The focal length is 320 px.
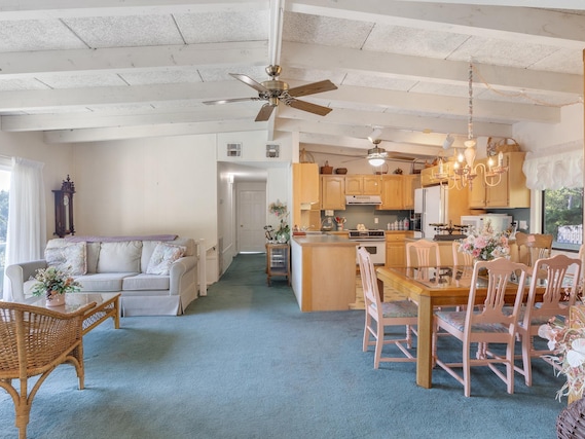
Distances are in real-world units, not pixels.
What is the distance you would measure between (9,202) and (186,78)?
303 cm

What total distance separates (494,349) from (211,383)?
2.64 metres

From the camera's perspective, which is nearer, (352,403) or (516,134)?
(352,403)

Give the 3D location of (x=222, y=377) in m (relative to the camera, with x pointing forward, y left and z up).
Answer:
(2.51, 0.56, -1.26)

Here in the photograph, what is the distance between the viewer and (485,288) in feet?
7.93

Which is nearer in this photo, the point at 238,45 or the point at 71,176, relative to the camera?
the point at 238,45

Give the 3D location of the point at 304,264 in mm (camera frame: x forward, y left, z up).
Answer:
(4212, -162, -600)

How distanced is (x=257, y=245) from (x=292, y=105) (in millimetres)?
7306

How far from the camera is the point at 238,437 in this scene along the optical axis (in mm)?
1855

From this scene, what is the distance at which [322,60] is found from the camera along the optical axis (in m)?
2.92

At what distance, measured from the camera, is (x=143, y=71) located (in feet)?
9.54

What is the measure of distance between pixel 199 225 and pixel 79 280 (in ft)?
7.18

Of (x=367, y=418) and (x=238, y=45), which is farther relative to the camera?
(x=238, y=45)

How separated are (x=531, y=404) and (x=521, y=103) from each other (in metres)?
3.53

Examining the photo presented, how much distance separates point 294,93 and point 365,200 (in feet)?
15.6

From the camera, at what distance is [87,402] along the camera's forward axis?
2193 millimetres

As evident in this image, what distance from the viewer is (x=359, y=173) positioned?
25.1 ft

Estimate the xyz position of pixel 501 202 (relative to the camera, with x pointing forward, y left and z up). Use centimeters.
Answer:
(482, -315, 26)

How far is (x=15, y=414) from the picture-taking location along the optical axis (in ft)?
6.16

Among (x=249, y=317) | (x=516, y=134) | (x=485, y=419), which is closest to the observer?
(x=485, y=419)

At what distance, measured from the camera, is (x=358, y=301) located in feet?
14.9

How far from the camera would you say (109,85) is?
3592 millimetres

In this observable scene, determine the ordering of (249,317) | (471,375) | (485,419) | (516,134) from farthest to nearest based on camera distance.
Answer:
1. (516,134)
2. (249,317)
3. (471,375)
4. (485,419)
